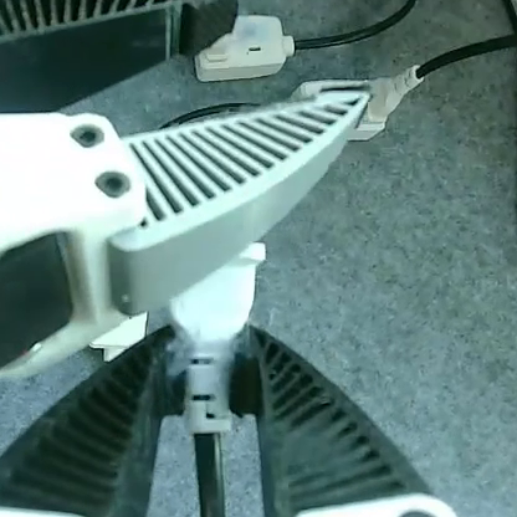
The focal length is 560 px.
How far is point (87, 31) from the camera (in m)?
0.117
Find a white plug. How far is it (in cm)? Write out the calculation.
Location: (257, 49)
Endpoints: (241, 17), (246, 77)
Size in the image = sqrt((246 - 241)^2 + (77 - 17)^2) = 60 px
True size: about 3.2 cm
Distance = focal length * true size / size in the image = 560 * 3.2 / 60 = 29.9 cm
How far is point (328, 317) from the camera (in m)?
0.314
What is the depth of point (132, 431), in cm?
9.6
